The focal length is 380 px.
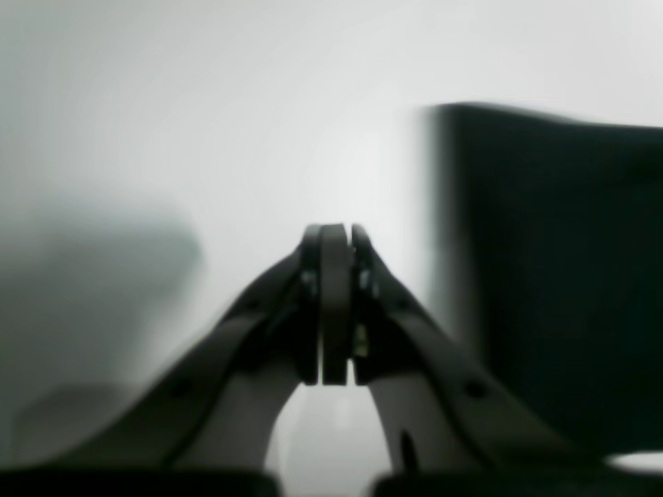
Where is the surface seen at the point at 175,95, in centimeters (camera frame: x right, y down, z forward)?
(-6.9, -6.8, 16.6)

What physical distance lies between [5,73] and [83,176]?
0.06 metres

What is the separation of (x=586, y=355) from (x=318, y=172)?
156 millimetres

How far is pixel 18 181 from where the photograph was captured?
15.6 cm

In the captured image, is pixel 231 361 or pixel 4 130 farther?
pixel 4 130

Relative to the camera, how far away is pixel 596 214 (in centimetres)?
18.7

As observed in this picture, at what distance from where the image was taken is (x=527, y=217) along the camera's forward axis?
7.15 inches

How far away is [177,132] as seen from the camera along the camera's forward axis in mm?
165

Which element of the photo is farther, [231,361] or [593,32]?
[593,32]

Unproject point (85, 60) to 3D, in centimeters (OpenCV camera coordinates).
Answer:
(-10.7, -8.2, 16.3)

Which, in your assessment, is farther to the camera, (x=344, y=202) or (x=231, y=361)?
(x=344, y=202)

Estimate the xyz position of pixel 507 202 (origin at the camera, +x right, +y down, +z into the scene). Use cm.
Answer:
(8.5, -2.2, 18.1)

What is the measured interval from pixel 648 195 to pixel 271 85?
197 mm

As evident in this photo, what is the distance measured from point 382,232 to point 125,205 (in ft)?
0.37

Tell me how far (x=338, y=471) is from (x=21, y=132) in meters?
0.20

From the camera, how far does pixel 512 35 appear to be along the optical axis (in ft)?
0.61

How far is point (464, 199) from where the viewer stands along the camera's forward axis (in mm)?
178

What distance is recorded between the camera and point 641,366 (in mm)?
184

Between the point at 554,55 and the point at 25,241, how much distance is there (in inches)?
10.21

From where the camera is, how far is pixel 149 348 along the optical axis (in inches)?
6.16

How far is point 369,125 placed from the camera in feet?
0.57
